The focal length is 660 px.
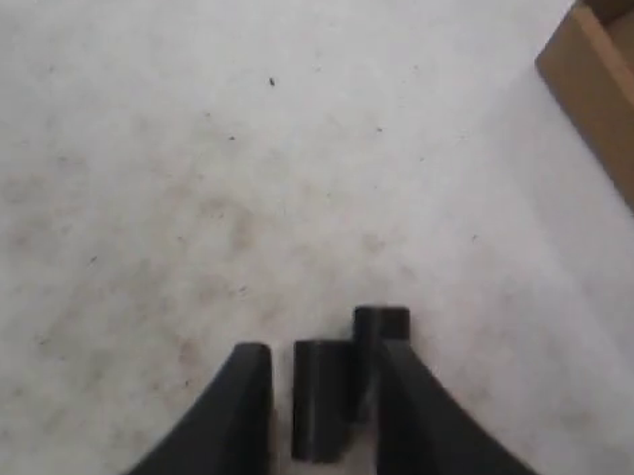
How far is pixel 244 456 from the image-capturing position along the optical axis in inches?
3.48

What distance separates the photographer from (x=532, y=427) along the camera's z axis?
208mm

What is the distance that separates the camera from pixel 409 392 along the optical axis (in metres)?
0.10

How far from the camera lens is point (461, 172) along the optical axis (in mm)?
219

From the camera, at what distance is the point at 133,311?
212 millimetres

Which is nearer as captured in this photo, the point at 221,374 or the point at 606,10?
the point at 221,374

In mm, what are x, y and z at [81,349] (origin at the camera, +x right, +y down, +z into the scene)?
(-74, 35, 211)

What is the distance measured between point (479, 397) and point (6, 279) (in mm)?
154

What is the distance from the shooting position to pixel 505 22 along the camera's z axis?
0.23m

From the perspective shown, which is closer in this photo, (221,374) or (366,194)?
(221,374)

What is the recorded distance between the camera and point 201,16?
227mm

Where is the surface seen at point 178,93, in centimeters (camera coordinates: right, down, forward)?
(-4.7, -4.9, 22.3)

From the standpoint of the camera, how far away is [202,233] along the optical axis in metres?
0.22

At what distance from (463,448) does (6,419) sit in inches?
6.73

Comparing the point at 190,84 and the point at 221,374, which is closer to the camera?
the point at 221,374

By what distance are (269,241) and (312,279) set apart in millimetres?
19

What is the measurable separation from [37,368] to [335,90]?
0.13 meters

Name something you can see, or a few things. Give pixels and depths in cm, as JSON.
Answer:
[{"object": "table", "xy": [96, 117], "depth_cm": 22.2}, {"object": "sleeve", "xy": [323, 412], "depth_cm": 19.3}]
